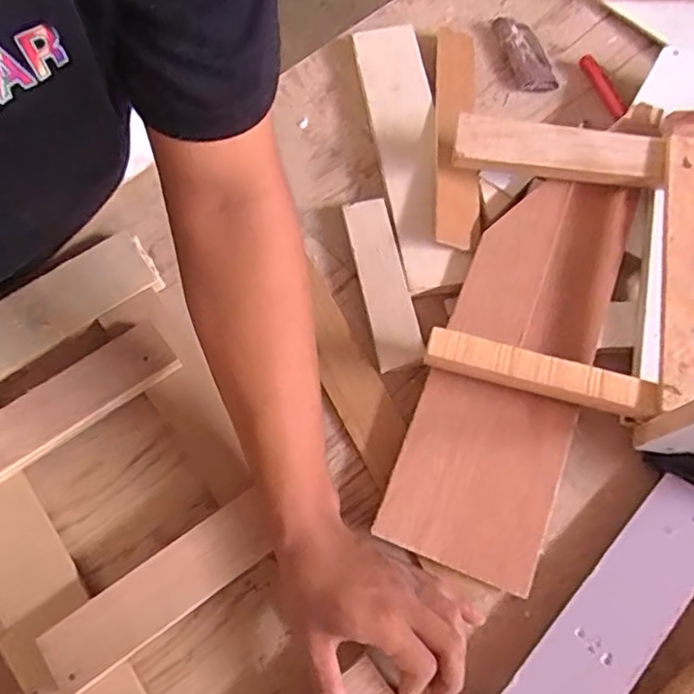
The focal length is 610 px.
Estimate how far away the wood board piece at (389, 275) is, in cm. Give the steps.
Edges: (363, 200), (404, 367)
Actual span ≈ 16.2 cm
Span in pixels = √((404 - 363)² + (367 - 200)²) = 172 px
Distance from the camera = focal length · actual span / span in pixels = 610 · 16.2 / 172 = 57.5 cm
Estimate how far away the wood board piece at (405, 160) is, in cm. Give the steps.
Edges: (379, 28), (444, 289)
Actual span ≈ 27.7 cm
Span in pixels = √((444 - 379)² + (289 - 28)²) = 269 px
Distance from the camera = focal length · actual span / span in pixels = 610 · 27.7 / 269 = 62.8 cm
